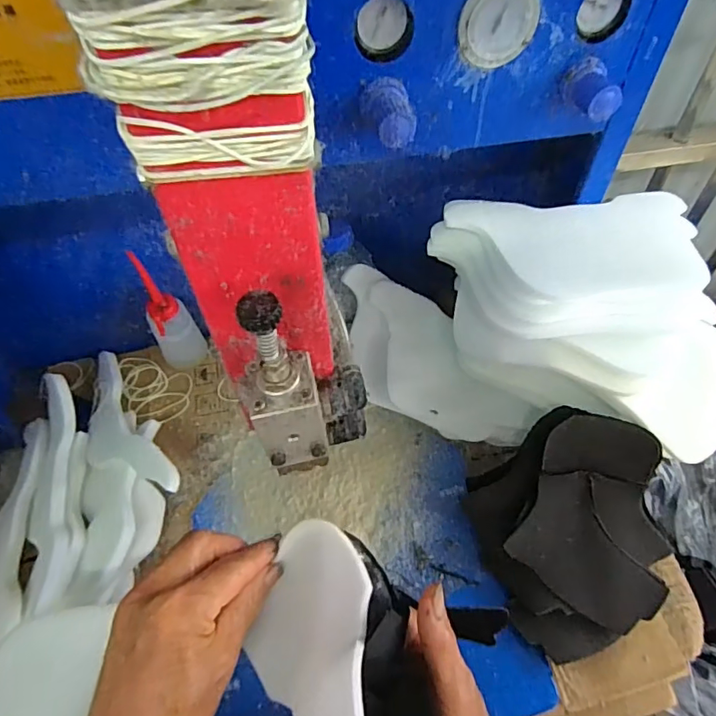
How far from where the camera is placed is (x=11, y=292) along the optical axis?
581 millimetres

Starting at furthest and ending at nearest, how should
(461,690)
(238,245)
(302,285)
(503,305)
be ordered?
(503,305), (461,690), (302,285), (238,245)

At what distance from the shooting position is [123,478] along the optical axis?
52.6 centimetres

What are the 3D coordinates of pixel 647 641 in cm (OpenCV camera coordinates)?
(26.9, 26.2, 47.2)

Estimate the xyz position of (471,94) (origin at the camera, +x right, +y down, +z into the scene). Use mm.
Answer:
(88, -202, 388)

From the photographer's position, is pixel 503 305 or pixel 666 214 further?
pixel 666 214

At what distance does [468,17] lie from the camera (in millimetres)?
342

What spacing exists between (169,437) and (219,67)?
0.511m

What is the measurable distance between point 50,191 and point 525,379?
0.429 metres

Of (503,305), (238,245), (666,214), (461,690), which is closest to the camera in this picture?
(238,245)

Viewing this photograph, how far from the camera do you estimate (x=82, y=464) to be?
0.558 m

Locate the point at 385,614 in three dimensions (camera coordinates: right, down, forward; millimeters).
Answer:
(19, 164, 335)

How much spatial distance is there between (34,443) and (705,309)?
707 mm

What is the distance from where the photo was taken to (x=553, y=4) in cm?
35.0

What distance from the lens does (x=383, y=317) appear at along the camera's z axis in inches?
22.56

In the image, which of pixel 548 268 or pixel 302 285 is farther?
pixel 548 268

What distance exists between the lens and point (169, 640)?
26.6 centimetres

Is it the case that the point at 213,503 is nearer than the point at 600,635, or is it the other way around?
the point at 600,635

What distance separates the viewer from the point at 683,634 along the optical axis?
0.479 meters

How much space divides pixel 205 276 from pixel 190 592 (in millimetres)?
172

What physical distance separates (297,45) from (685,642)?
1.904 feet

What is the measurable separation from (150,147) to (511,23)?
29.7 centimetres

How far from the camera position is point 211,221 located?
0.202m
